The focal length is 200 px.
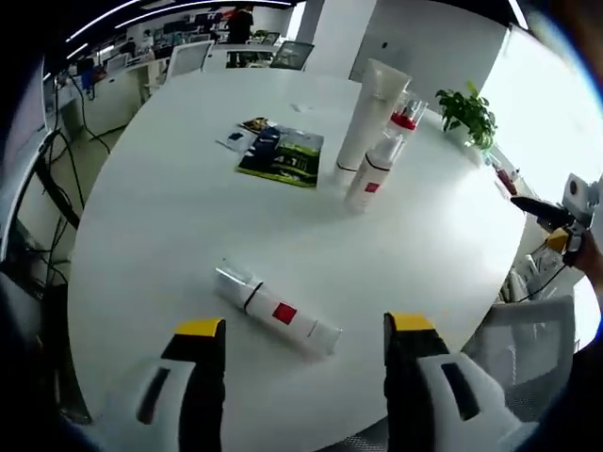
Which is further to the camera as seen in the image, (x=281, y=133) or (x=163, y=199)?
(x=281, y=133)

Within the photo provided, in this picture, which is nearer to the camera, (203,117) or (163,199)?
(163,199)

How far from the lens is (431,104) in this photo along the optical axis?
187.8cm

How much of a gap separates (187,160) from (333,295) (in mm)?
283

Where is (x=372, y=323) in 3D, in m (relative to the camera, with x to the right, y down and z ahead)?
(0.071, 0.102, 0.182)

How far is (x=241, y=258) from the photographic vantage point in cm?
19.5

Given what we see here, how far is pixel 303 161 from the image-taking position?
0.304 m

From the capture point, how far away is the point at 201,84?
49.3 cm

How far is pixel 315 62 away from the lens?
2003 millimetres

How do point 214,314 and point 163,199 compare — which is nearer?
point 214,314

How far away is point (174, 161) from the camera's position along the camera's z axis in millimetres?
254

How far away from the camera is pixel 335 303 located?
0.188m

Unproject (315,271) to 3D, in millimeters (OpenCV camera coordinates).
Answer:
(10, 48, 204)

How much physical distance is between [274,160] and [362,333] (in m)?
0.261

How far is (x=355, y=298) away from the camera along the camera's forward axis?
0.642ft

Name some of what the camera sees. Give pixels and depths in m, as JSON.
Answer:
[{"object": "tall tube", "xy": [370, 107], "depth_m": 0.190}, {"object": "fallen bottle", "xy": [278, 310], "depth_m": 0.148}, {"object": "white counter", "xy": [170, 188], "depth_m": 0.224}, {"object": "brochure", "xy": [281, 156], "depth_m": 0.297}]

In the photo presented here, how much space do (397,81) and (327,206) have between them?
18.6 centimetres

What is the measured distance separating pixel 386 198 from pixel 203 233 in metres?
0.271
